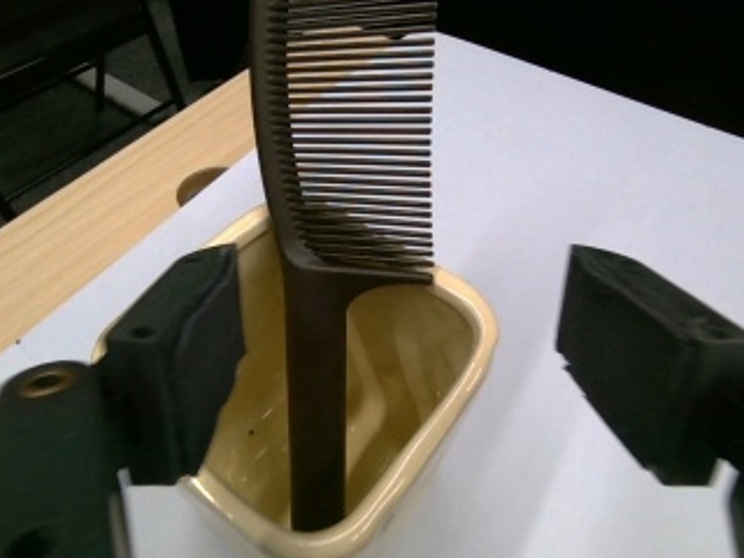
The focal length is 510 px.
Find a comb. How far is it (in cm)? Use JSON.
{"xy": [340, 52], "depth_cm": 11.2}
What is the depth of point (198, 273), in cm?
9.2
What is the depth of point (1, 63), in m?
0.793
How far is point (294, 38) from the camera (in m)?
0.116
